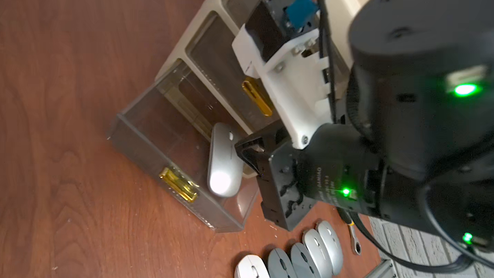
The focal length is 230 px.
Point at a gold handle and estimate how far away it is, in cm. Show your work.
Position in the image: (180, 184)
Endpoints: (162, 170), (196, 197)
Size in the image = √((196 − 162)² + (197 − 170)²) = 43 px
Physical size ≈ 4.7 cm
Distance from the camera = focal length × physical size / size in the image = 230 × 4.7 / 43 = 25.1 cm
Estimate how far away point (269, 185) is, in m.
0.17
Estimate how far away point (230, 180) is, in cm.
33.4
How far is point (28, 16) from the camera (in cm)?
25.7
